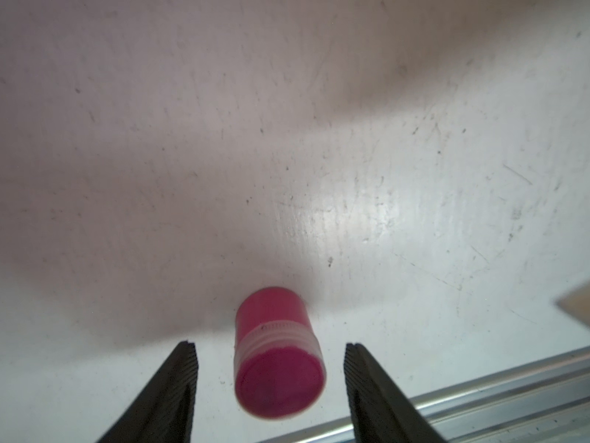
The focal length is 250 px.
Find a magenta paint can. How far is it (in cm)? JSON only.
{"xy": [277, 356], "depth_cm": 8.4}
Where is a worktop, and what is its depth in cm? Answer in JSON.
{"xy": [268, 154], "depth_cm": 9.4}
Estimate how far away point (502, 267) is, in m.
0.127
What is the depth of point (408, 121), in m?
0.097
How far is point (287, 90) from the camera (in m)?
0.088
